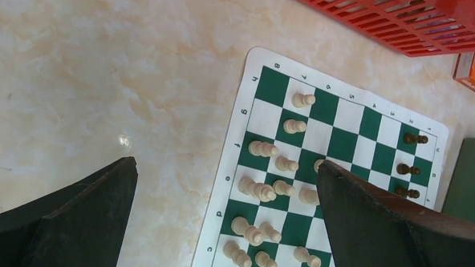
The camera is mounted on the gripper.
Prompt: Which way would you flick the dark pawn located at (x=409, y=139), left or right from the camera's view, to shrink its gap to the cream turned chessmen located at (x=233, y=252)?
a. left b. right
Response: a.

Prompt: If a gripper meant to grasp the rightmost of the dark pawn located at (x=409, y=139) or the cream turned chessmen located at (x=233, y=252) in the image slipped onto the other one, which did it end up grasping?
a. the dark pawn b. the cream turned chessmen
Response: b.

